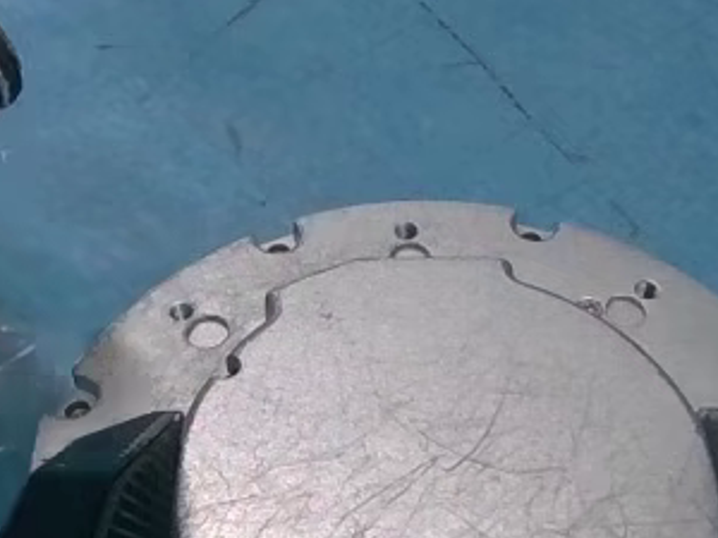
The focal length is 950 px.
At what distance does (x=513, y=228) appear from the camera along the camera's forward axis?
12.4 centimetres

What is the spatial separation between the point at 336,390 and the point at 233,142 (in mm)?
81

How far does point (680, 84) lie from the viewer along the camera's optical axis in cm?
18.3

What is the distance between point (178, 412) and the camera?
0.100 metres

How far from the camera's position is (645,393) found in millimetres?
101

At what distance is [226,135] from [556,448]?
3.82 inches

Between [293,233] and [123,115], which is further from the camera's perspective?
[123,115]

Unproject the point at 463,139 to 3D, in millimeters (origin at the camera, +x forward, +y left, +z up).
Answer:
(172, -19, 23)

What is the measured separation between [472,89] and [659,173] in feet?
0.123

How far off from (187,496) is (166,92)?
0.339 ft

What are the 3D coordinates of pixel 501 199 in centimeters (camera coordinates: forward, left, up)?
(16.3, -2.4, 1.1)

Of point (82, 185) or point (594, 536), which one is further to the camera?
point (82, 185)

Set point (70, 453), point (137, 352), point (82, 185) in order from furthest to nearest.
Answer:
point (82, 185) > point (137, 352) > point (70, 453)

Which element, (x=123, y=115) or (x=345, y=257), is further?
(x=123, y=115)

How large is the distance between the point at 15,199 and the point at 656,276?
0.104 metres

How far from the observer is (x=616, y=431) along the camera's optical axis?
9.7 cm

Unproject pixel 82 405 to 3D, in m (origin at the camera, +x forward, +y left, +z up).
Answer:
(0.106, 0.031, -0.016)

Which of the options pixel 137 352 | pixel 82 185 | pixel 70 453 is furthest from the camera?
pixel 82 185

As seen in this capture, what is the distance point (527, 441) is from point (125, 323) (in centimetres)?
5.0

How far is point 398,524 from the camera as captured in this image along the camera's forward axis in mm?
89

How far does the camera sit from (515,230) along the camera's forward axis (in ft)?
0.405

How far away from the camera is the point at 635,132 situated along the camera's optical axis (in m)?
0.175

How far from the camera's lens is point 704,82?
18.4 centimetres
